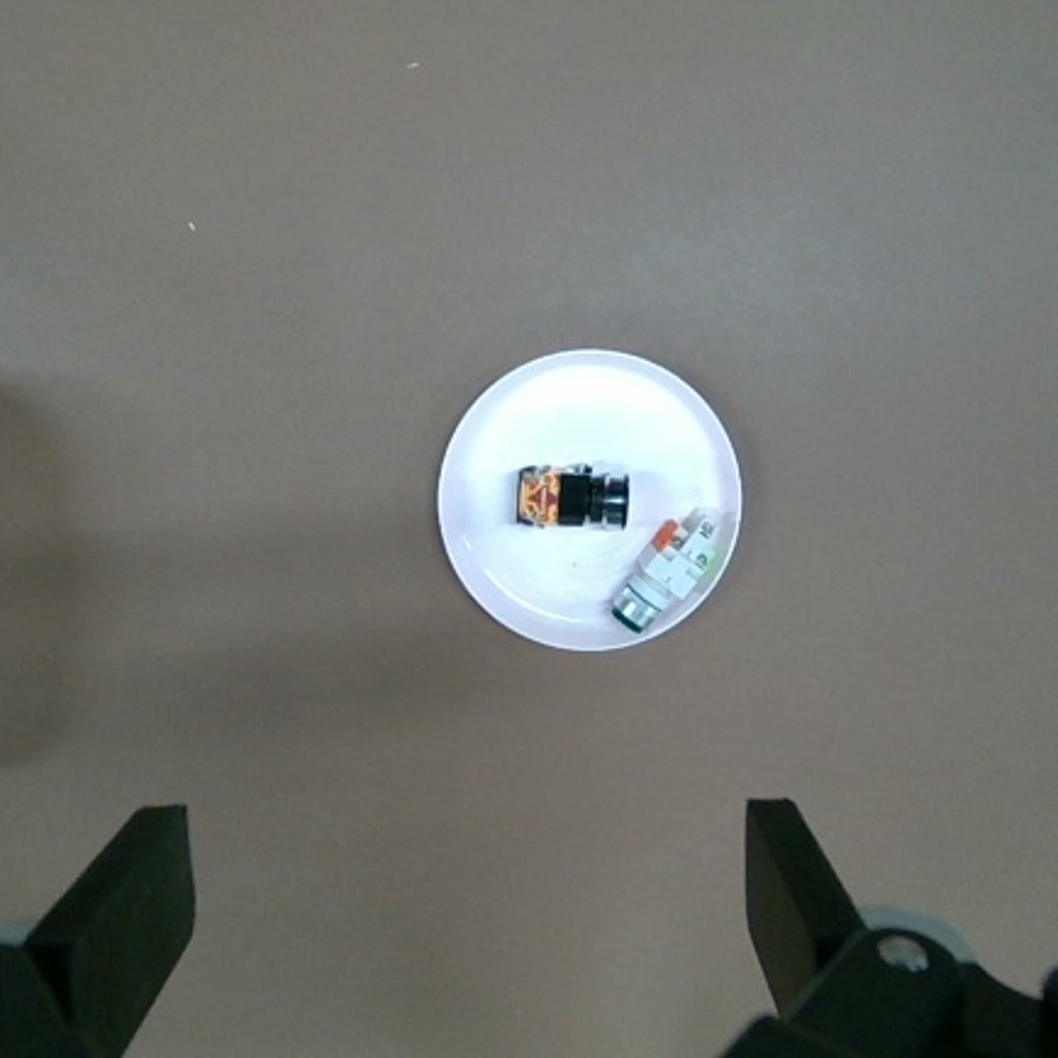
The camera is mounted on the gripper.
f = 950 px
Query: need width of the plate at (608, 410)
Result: 18.5 cm
